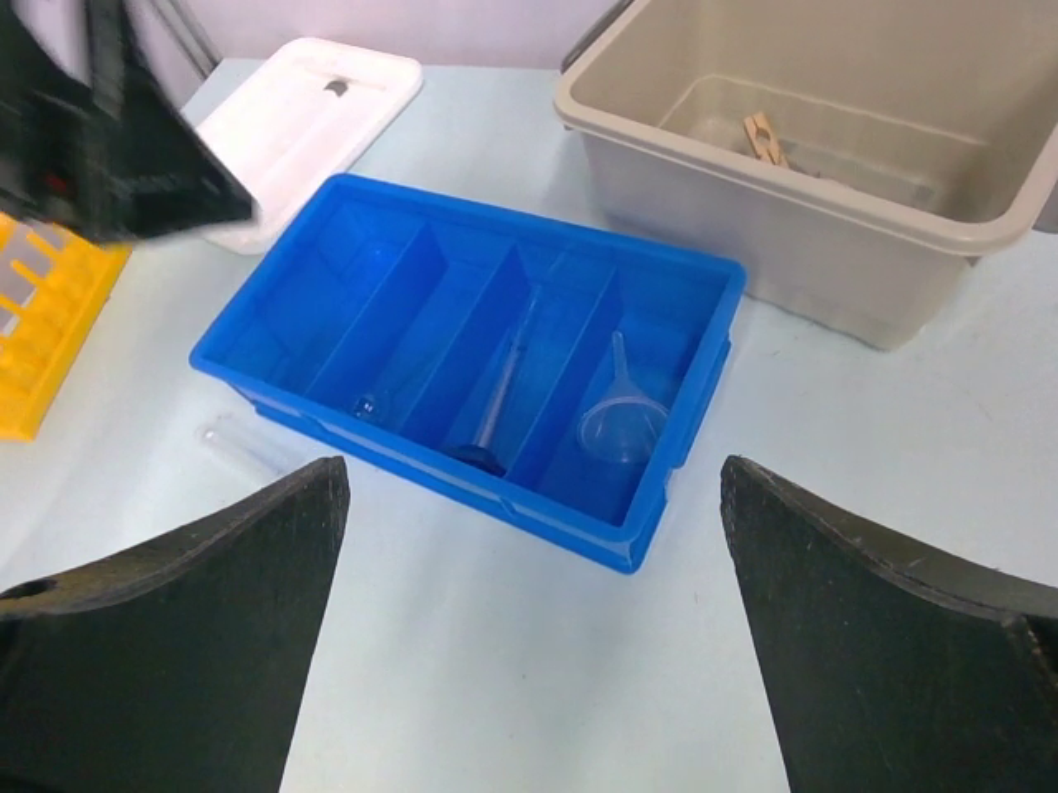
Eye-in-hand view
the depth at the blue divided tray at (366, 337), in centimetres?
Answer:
about 49 centimetres
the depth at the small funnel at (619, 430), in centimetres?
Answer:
about 43 centimetres
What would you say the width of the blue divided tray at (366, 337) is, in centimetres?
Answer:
about 21 centimetres
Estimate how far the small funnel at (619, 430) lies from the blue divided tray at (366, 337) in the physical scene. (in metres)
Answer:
about 0.21 metres
